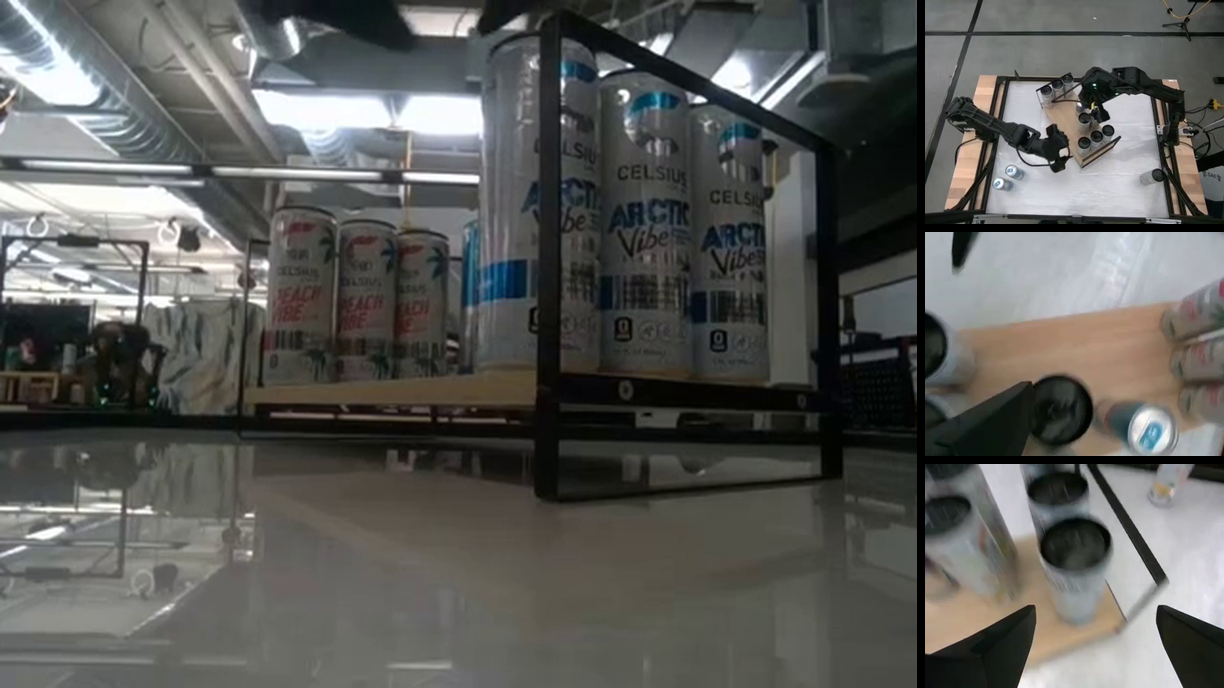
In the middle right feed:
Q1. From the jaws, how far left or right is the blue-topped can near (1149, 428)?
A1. 2.9 centimetres to the right

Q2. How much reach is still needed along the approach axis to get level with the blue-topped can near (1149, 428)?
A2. Approximately 11.1 centimetres

